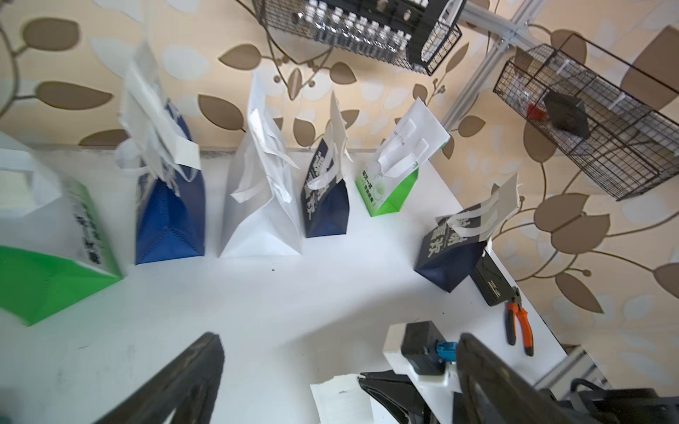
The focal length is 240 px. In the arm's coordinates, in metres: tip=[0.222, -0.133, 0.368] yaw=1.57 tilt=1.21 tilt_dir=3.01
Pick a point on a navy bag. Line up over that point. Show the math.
Navy bag: pixel (170, 215)
Spot straight below the gripper: (258, 410)
Offset right in the picture ~ -0.182 m
Offset up in the picture ~ 0.204 m
Picture right, in the arm's axes = (cos(yaw), sin(yaw)) = (cos(1.57), sin(1.57)) = (0.001, 1.000)
Picture up, in the arm's axes = (-sin(yaw), cos(yaw)) = (-1.000, 0.001)
Move = offset right * picture right + offset up * picture up = -0.182 * (0.001, 1.000) + 0.204 * (-1.000, 0.001) = (-0.204, -0.182) m
Goal = tip + move = (0.222, -0.133) + (-0.204, -0.182) = (0.018, -0.315) m
Distance to move = sqrt((-0.204)**2 + (-0.182)**2) = 0.273 m
Already lined up (within 0.02 m)? 0.273 >= 0.02, so no
